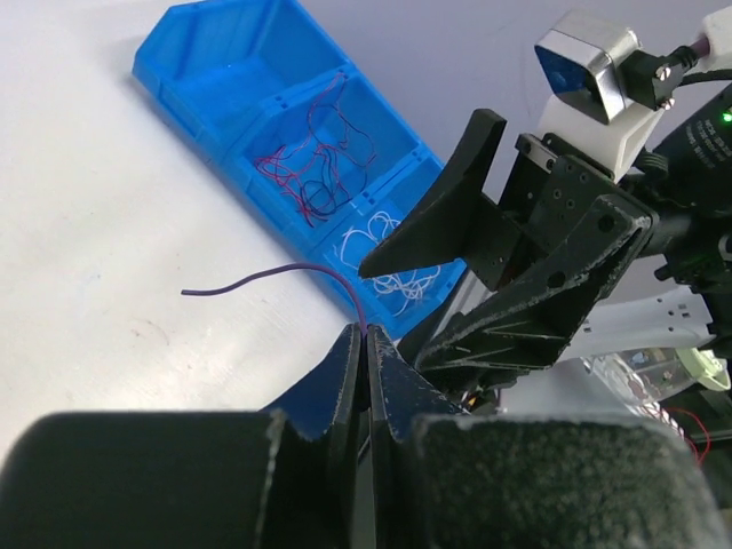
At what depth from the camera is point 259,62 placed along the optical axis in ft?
2.252

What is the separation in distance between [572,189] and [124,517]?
23.8 centimetres

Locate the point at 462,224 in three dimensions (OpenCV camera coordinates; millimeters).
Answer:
(61, -37, 291)

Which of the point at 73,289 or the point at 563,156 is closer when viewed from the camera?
the point at 563,156

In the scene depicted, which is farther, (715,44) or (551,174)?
(551,174)

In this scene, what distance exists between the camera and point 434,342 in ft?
0.756

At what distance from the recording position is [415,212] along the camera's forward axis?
27.3 cm

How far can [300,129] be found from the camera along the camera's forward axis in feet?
2.040

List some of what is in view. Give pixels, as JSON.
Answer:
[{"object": "purple strand", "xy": [272, 272]}]

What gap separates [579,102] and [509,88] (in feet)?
1.657

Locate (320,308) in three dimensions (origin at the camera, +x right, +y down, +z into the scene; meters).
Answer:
(-0.061, 0.034, 0.569)

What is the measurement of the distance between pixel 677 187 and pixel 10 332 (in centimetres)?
50.9

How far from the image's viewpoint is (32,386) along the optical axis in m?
0.376

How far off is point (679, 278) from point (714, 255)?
0.028m

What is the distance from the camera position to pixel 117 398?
407 mm

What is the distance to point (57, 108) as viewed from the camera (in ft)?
1.598

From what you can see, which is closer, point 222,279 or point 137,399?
point 137,399

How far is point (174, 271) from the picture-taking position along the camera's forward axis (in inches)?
19.07
